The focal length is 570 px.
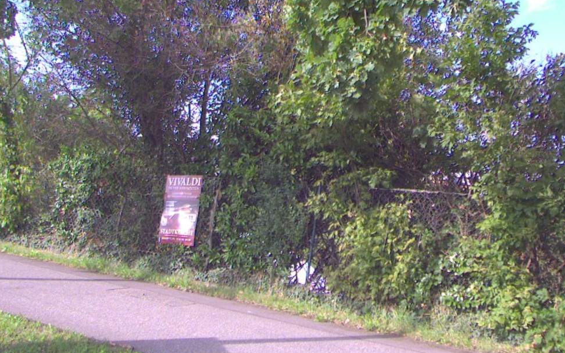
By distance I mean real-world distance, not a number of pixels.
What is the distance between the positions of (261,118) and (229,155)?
85 cm

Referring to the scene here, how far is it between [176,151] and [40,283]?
4799 mm

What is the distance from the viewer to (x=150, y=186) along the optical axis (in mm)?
10851

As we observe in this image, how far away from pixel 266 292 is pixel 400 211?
244cm

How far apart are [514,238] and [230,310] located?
12.5ft

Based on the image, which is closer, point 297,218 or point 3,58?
point 297,218

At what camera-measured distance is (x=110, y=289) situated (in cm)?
857

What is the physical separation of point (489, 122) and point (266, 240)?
3667 mm

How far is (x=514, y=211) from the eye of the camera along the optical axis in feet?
22.7

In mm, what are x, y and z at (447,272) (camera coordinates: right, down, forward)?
(2178, 1214, 7418)

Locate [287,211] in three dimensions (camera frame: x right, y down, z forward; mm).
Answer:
(77, 529, 8817)

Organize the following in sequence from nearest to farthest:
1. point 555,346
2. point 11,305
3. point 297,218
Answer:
point 555,346, point 11,305, point 297,218

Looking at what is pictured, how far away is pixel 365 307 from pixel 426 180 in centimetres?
257

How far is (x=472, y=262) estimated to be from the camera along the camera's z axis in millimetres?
7198

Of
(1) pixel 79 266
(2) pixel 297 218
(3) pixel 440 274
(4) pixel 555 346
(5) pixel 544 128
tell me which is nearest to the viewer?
(4) pixel 555 346

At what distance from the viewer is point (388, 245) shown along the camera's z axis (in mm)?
7656

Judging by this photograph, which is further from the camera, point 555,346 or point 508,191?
point 508,191

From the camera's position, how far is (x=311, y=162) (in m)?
8.98

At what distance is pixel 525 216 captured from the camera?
6807 millimetres

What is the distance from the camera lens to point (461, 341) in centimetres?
683

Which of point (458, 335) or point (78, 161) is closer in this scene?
point (458, 335)

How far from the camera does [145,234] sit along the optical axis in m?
10.6

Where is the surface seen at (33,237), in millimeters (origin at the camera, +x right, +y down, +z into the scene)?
(-5262, 1241, 12159)
